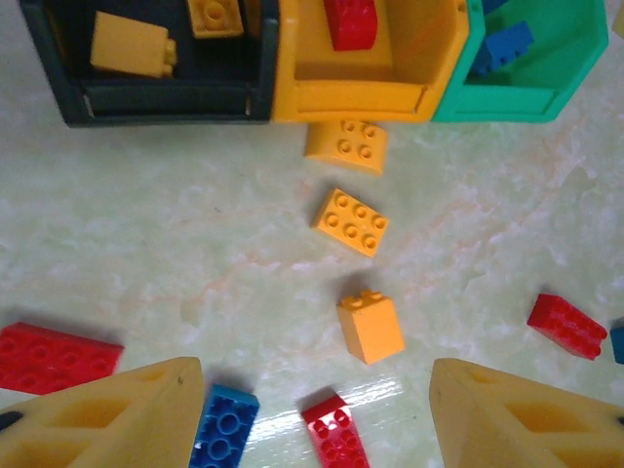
Input: I want to add a text label beside the blue brick at x=225, y=424 on its side facing the gripper. Should it go to the left or right of the blue brick at x=225, y=424?
Output: Right
Input: If this photo were placed immediately to the right of another photo, would the black bin at x=167, y=102 be closer to the join than to this photo's outer edge?
Output: Yes
Input: Which direction, left or right as seen in the image, should the small red brick at x=336, y=434 be nudged to get it closer to the blue brick at x=225, y=424?
Output: Left
